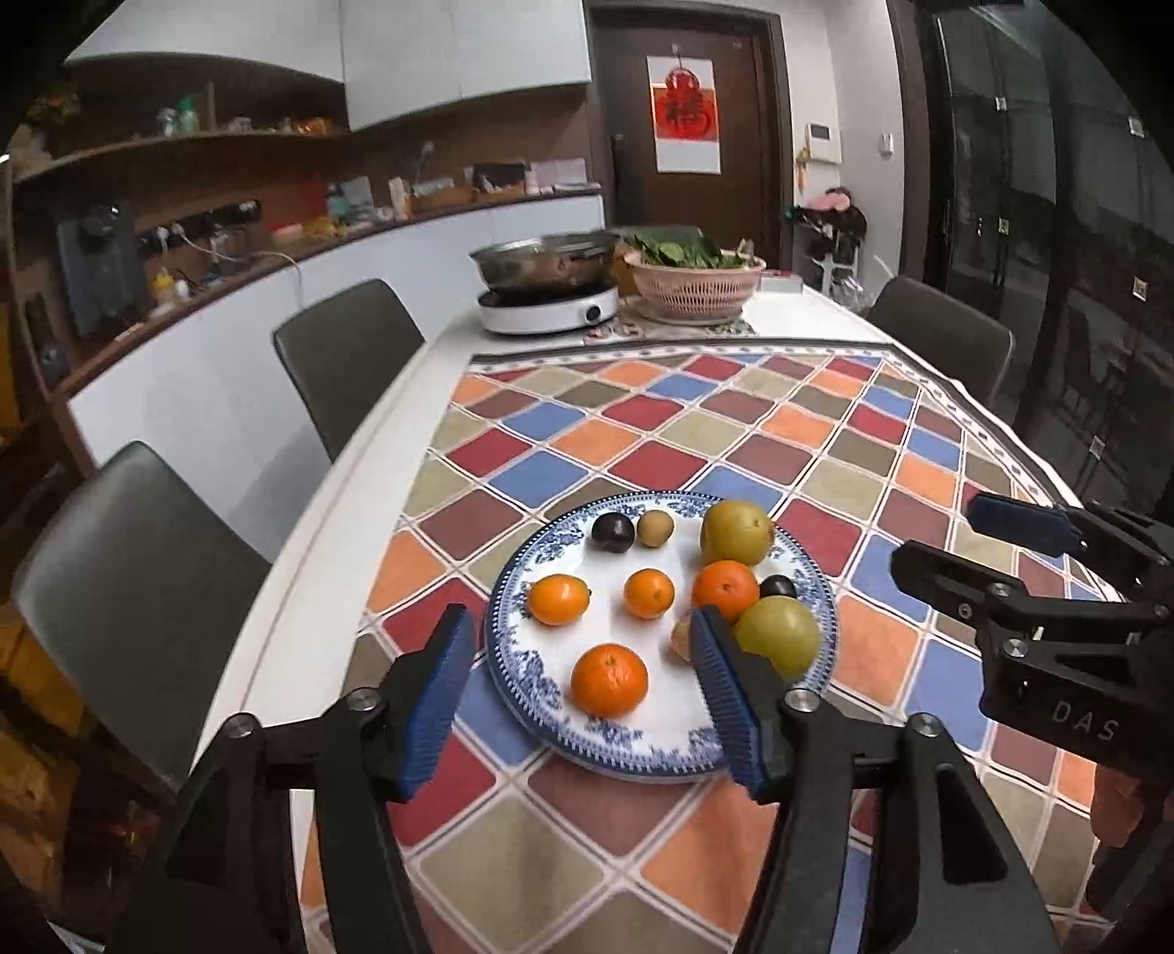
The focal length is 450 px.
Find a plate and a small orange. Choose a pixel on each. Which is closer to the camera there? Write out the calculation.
Plate: at (666, 740), depth ≈ 20.2 cm
Small orange: at (556, 601), depth ≈ 26.0 cm
Comparison: 20.2 < 26.0
Closer to the camera: plate
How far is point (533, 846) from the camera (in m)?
0.170
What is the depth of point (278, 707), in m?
0.229
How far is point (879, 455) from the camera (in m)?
0.385
